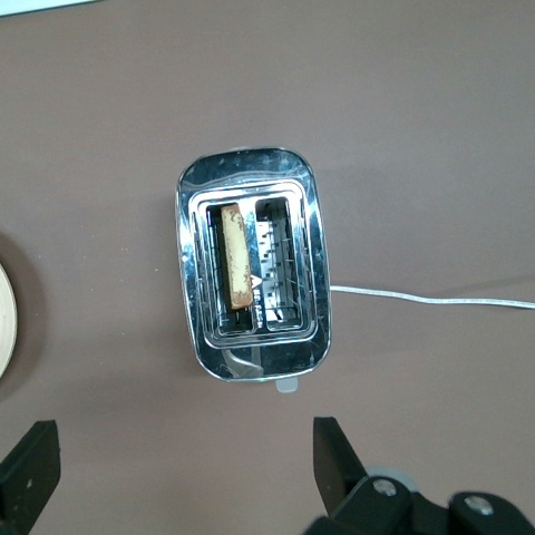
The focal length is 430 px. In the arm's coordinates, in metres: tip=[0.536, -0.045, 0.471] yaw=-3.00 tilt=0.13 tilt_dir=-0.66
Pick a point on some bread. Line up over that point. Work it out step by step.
Bread: at (235, 254)
Where the gripper would land: (228, 317)
Gap right in the picture ≈ 0.009 m
Gap up in the picture ≈ 0.067 m
Picture right, in the arm's axes = (cos(yaw), sin(yaw)) = (cos(-3.00), sin(-3.00)) = (-0.990, -0.141)
Picture up, in the arm's axes = (-sin(yaw), cos(yaw)) = (0.141, -0.990)
Move = gap right × picture right + gap up × picture up = 0.009 × (-0.990, -0.141) + 0.067 × (0.141, -0.990) = (0.001, -0.068) m
New position = tip + move = (0.536, -0.045) + (0.001, -0.068) = (0.537, -0.113) m
Length of the move = √(0.001² + (-0.068)²) = 0.068 m
Lined up to begin with (within 0.02 m)? 0.068 ≥ 0.02, so no
